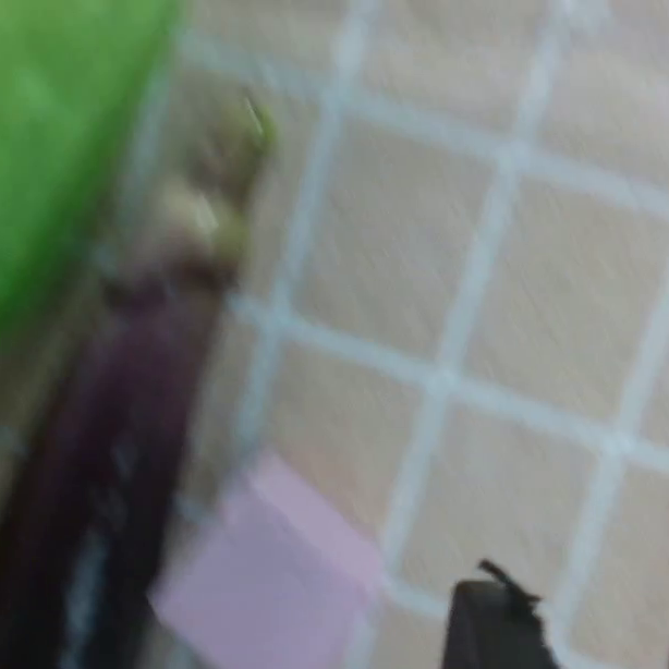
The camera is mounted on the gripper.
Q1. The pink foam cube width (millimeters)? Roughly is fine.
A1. Roughly 38 mm.

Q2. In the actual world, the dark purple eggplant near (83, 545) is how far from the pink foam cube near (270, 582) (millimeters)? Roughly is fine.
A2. It comes to 38 mm.

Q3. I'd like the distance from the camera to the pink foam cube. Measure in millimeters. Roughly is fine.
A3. I'd say 197 mm.

